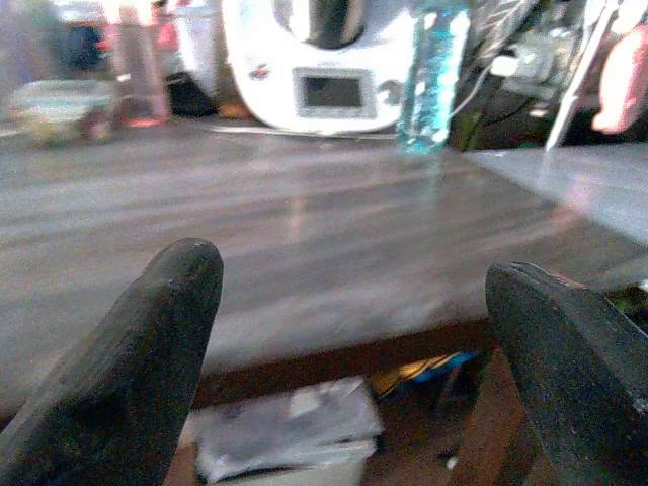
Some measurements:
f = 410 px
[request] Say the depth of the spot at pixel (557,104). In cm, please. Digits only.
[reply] 66.6
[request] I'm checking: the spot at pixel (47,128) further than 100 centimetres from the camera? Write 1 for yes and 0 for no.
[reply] 0
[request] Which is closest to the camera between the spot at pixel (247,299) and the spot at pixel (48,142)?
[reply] spot at pixel (247,299)
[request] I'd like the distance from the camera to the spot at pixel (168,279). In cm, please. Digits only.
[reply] 7.7
